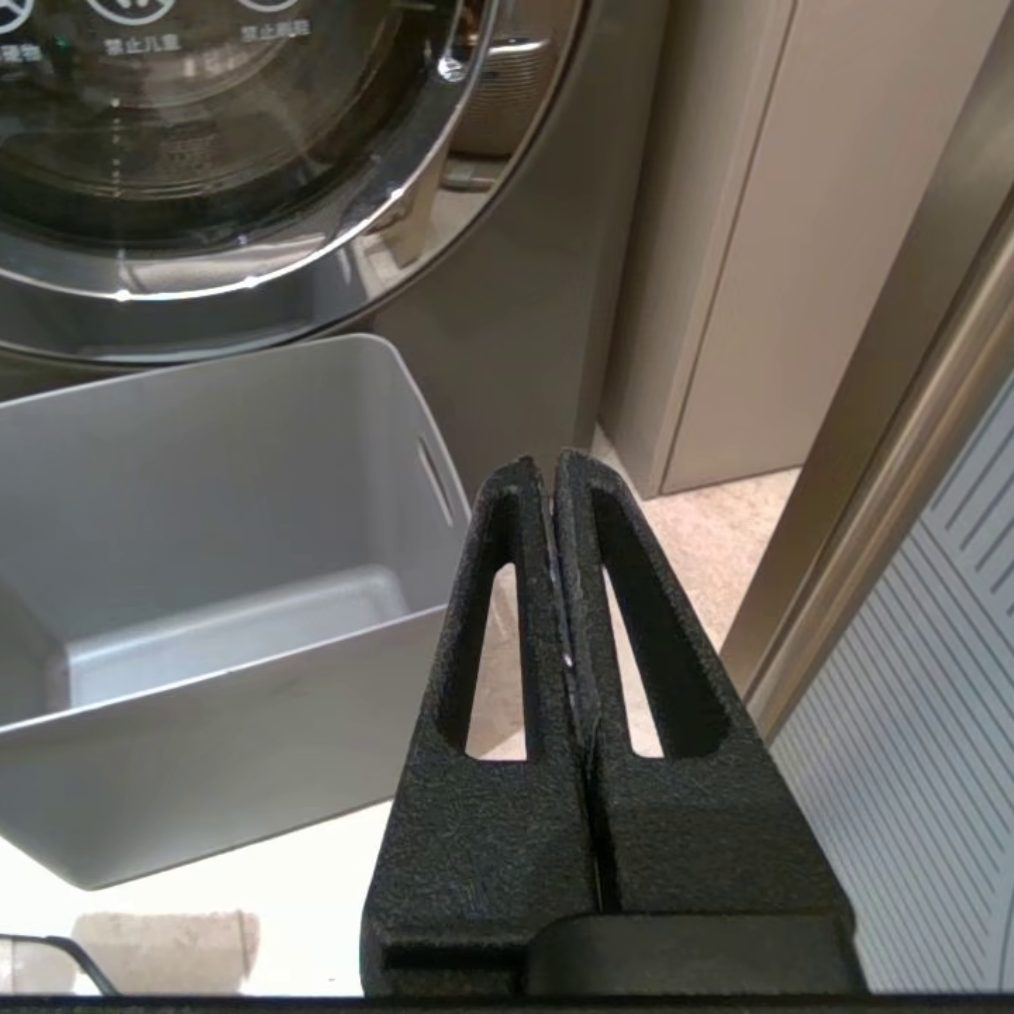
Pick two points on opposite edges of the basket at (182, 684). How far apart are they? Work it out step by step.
Actual size: about 36.3 cm
Edge pixels: (111, 380), (221, 851)
Size in the image = sqrt((221 - 111)^2 + (851 - 380)^2) = 484 px
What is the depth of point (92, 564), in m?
0.757
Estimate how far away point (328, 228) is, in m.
0.605
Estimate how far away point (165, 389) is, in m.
0.656
